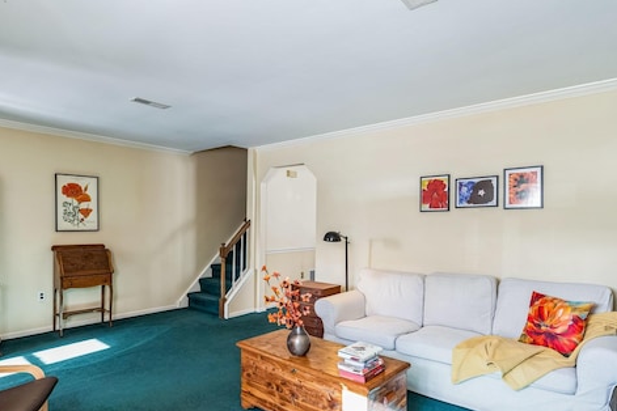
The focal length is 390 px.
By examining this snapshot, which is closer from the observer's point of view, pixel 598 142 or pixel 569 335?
pixel 569 335

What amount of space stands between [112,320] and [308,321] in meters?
2.81

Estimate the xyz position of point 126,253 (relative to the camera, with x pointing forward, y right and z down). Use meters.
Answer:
(5.44, -2.67, 0.70)

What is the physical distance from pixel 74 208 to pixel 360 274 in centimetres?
377

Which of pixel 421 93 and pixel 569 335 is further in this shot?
pixel 421 93

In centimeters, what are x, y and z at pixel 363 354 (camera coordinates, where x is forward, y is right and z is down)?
(237, 33, 91)

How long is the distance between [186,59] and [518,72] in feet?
8.11

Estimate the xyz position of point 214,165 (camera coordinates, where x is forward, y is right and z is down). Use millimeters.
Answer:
(6727, -1664, -687)

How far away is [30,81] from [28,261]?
2472 millimetres

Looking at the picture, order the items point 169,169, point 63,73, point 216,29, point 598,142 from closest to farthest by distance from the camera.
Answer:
1. point 216,29
2. point 63,73
3. point 598,142
4. point 169,169

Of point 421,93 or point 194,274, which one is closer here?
point 421,93

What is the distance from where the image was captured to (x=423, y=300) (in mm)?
3892

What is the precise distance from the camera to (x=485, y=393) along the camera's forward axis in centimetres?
290

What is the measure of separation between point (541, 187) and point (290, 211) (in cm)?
414

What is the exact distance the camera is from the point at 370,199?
15.5 feet

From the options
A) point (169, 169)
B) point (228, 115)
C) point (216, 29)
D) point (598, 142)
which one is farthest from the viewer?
point (169, 169)

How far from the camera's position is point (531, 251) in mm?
3700

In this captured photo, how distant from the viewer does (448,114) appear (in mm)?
4184

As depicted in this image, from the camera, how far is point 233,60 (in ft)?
9.16

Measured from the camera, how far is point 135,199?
558 cm

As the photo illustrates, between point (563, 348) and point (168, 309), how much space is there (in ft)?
16.6

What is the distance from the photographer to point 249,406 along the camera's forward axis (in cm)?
280

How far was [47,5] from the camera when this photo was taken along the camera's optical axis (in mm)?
2003
